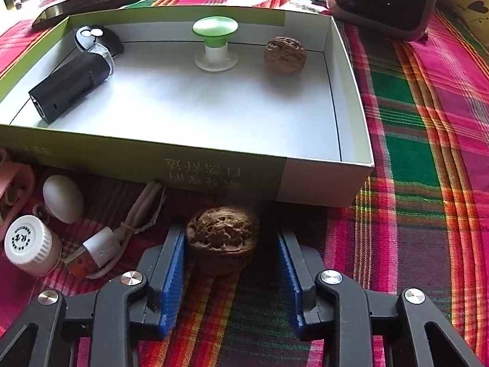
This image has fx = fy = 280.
(1) What's the walnut at (284, 54)'s width in millimetres? Number only.
Solution: 29
(2) Please compare the cloth at (461, 212) and the green-topped white spool and say which is nearer to the camera.
Solution: cloth
